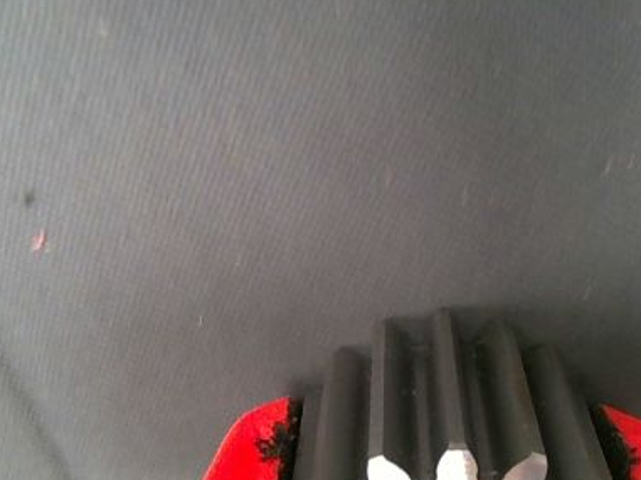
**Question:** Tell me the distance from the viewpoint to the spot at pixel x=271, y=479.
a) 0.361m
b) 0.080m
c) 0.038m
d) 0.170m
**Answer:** b

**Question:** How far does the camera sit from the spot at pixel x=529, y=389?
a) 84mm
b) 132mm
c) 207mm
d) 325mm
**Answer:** a

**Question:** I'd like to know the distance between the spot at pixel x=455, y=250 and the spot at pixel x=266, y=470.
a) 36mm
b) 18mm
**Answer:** a

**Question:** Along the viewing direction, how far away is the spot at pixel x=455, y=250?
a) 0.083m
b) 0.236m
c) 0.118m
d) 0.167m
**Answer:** a

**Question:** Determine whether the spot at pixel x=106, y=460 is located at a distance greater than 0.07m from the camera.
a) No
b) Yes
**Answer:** b

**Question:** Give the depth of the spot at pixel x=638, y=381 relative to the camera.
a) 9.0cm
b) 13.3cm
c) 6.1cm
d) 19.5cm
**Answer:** a

